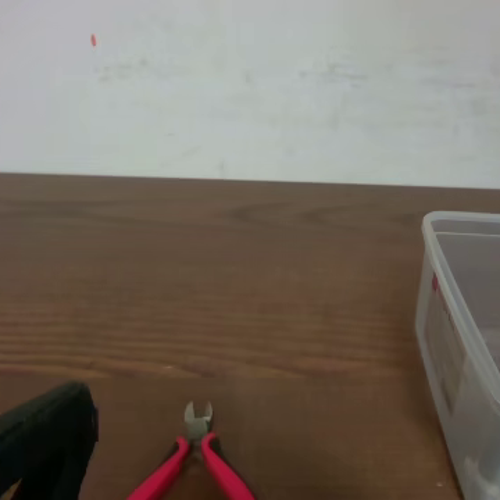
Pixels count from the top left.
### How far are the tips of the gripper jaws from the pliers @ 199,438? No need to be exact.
Distance is 21 centimetres.

